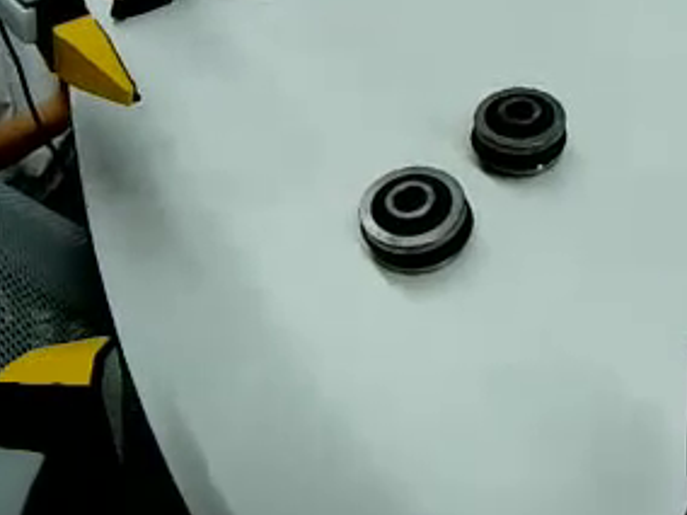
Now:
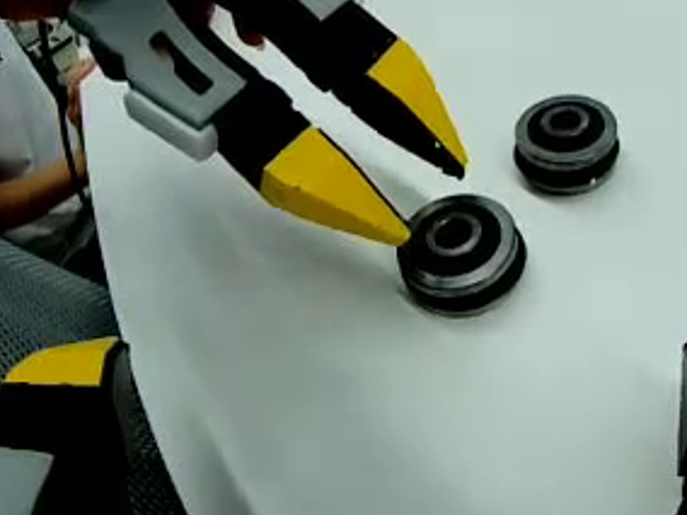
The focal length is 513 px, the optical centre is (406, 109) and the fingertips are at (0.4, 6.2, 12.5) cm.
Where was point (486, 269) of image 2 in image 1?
[435, 233]
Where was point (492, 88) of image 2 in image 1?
[455, 72]
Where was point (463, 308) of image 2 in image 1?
[412, 265]
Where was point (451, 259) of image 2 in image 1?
[404, 221]
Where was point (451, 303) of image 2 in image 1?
[401, 259]
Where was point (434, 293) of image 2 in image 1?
[387, 249]
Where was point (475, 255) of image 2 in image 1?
[427, 219]
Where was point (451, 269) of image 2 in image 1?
[404, 230]
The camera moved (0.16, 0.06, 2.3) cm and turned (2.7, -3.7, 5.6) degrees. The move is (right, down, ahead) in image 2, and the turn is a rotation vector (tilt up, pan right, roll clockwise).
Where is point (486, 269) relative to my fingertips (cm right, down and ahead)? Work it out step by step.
In image 1: (435, 233)
Lens distortion: too large to triangulate
Estimated depth ≈ 15.3 cm
Right of the camera ≈ 2.5 cm
Down from the camera ≈ 5.0 cm
From the fingertips = (right, down, depth) - fingertips = (2.5, 5.0, 15.3) - (0.4, 6.2, 12.5) = (2.1, -1.2, 2.8) cm
Between the fingers? no
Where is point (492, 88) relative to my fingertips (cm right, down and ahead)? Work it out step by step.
In image 1: (455, 72)
Lens distortion: small
With the camera's turn undone = (455, 72) rotated by (-2.7, 3.7, -5.6) degrees = (486, 90)
Disparity in x = 486 - 492 = -6 px, too small to triangulate
Estimated depth ≈ 26.0 cm
Right of the camera = (x - centre x) × depth / focal length = (492 - 406) × 26.0 / 513 = 4.4 cm
Down from the camera = (y - centre y) × depth / focal length = (88 - 109) × 26.0 / 513 = -1.1 cm
From the fingertips = (right, down, depth) - fingertips = (4.4, -1.1, 26.0) - (0.4, 6.2, 12.5) = (4.0, -7.3, 13.5) cm
Between the fingers? no
